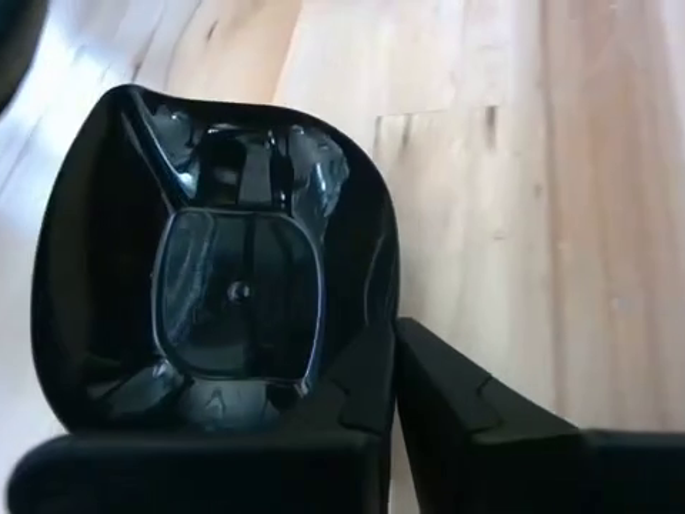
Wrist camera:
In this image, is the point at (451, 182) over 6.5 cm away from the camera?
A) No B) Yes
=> B) Yes
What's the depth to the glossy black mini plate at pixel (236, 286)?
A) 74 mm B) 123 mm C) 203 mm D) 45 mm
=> B) 123 mm
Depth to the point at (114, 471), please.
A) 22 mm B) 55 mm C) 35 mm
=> C) 35 mm
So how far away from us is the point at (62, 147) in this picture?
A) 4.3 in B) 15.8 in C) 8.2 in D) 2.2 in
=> C) 8.2 in
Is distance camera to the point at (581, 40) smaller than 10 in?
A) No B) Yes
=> B) Yes
